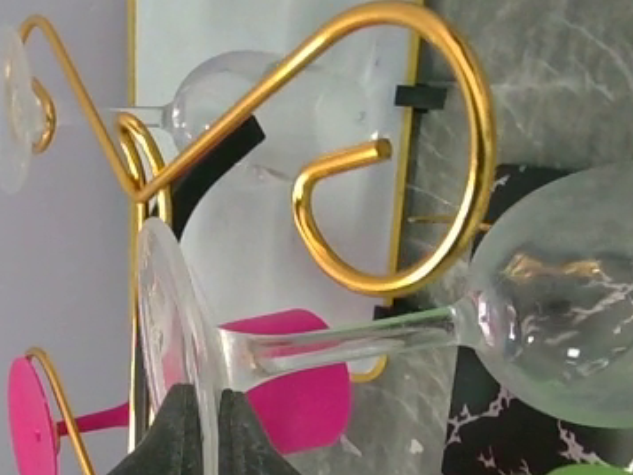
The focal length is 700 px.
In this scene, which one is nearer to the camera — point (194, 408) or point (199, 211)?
point (194, 408)

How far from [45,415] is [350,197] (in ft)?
0.865

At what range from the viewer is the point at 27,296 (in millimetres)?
571

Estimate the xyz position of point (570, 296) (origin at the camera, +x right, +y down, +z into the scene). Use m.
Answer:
(0.061, 0.015, 0.177)

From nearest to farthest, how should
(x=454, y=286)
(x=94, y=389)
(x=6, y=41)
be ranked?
(x=6, y=41) < (x=454, y=286) < (x=94, y=389)

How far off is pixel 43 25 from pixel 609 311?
0.227m

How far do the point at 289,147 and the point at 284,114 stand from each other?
0.91 inches

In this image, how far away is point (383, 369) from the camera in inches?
21.41

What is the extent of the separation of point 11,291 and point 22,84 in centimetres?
32.6

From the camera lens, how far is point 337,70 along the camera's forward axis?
0.478 m

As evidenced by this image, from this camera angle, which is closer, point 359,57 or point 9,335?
point 359,57

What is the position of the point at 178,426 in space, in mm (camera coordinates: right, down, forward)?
(-22, 30, 108)

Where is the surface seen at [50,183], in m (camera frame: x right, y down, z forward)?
(-0.216, -0.045, 0.548)

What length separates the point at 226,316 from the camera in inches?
20.95

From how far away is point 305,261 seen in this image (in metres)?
0.505

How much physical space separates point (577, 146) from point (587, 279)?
0.254m

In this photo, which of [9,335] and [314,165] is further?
[9,335]

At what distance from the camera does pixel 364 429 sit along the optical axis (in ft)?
1.855

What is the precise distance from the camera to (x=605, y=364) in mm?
176

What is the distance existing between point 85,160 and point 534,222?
44.9 cm

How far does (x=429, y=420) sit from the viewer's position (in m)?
0.510

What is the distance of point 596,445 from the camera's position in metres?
0.392

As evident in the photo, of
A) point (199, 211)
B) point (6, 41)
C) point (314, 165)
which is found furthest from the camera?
point (199, 211)
